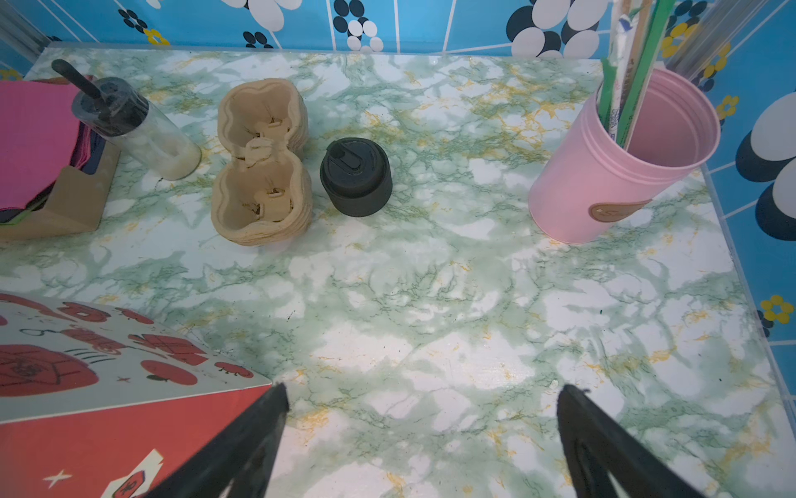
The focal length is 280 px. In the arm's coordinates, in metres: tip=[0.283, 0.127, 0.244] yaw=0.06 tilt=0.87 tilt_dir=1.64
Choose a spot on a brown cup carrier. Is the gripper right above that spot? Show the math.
Brown cup carrier: pixel (261, 211)
Where the gripper would land: (419, 378)
Gap right in the image ≈ -0.201 m
Gap up in the image ≈ 0.182 m
Image right, in the arm's axes = (cos(yaw), sin(yaw)) = (cos(0.06), sin(0.06)) = (0.998, 0.060)
Image up, in the arm's axes = (-sin(yaw), cos(yaw)) = (-0.060, 0.998)
Move = gap right × image right + gap up × image up = -0.201 × (0.998, 0.060) + 0.182 × (-0.060, 0.998) = (-0.212, 0.170) m
New position = tip + move = (0.283, 0.127) + (-0.212, 0.170) = (0.071, 0.297) m
Length of the move = √((-0.212)² + 0.170²) = 0.272 m
Lined up (within 0.02 m)? 0.272 ≥ 0.02, so no
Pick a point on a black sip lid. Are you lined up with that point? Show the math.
Black sip lid: pixel (355, 167)
Where the gripper would land: (419, 378)
Gap right in the image ≈ -0.078 m
Gap up in the image ≈ 0.224 m
Image right, in the arm's axes = (cos(yaw), sin(yaw)) = (cos(0.06), sin(0.06)) = (0.998, 0.060)
Image up, in the arm's axes = (-sin(yaw), cos(yaw)) = (-0.060, 0.998)
Move = gap right × image right + gap up × image up = -0.078 × (0.998, 0.060) + 0.224 × (-0.060, 0.998) = (-0.091, 0.219) m
New position = tip + move = (0.283, 0.127) + (-0.091, 0.219) = (0.192, 0.346) m
Length of the move = √((-0.091)² + 0.219²) = 0.237 m
Lined up (within 0.02 m)? 0.237 ≥ 0.02, so no
